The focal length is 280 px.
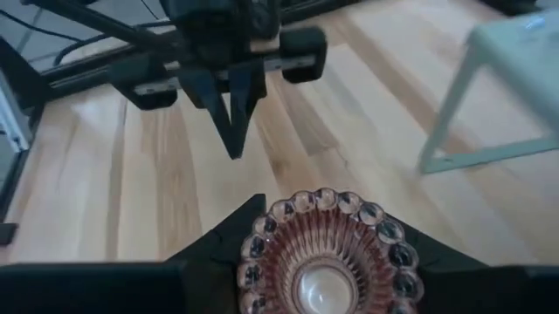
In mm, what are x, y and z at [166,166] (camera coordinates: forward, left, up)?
(348, 140, -9)

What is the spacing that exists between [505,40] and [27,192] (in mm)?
504

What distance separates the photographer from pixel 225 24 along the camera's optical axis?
0.23m

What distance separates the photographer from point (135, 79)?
0.25 meters

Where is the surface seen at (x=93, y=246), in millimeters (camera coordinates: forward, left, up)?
(297, 197, -93)

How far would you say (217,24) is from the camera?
22.9 centimetres

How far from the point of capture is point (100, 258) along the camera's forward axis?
287 millimetres

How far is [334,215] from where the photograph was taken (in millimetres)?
75

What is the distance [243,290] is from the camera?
2.47 inches

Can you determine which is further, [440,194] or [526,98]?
[440,194]

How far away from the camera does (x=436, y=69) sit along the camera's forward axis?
14.72 inches

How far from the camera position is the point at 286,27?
1.633 feet

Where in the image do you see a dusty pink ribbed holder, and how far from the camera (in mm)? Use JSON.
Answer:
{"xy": [327, 261], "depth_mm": 74}

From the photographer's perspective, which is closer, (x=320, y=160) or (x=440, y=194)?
(x=440, y=194)

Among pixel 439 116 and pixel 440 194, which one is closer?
pixel 439 116

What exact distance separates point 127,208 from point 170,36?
1.066 feet

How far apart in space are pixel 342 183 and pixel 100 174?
11.75 inches

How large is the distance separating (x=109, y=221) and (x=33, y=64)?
1.126 feet
